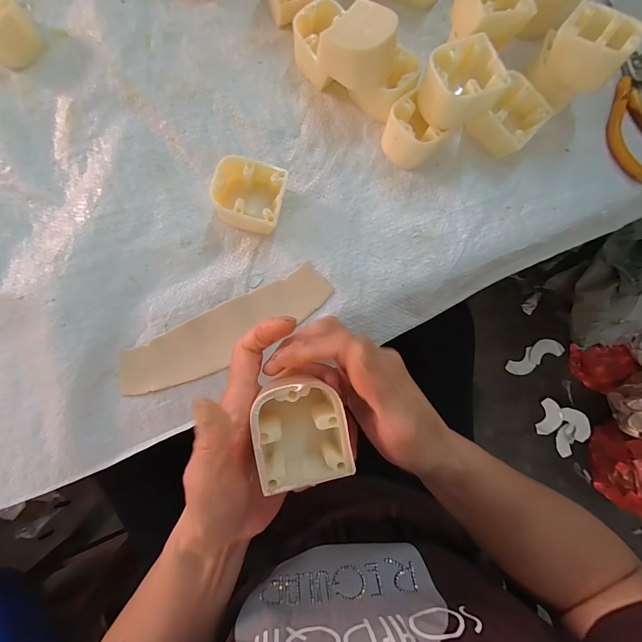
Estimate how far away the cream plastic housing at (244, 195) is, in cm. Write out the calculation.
Edges: (210, 183), (282, 204)
True size ~ 6.2 cm
Apparent size = sqrt((282 - 210)**2 + (204 - 183)**2) = 75 px
Focal length ~ 330 px
Distance from the camera = focal length * true size / apparent size = 330 * 6.2 / 75 = 27.3 cm
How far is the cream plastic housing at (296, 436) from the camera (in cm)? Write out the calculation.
Edges: (289, 376), (310, 487)
True size ~ 6.4 cm
Apparent size = sqrt((310 - 289)**2 + (487 - 376)**2) = 113 px
Distance from the camera = focal length * true size / apparent size = 330 * 6.4 / 113 = 18.7 cm
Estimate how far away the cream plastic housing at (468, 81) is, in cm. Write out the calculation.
Edges: (418, 108), (500, 58)
True size ~ 7.8 cm
Apparent size = sqrt((500 - 418)**2 + (108 - 58)**2) = 96 px
Distance from the camera = focal length * true size / apparent size = 330 * 7.8 / 96 = 26.8 cm
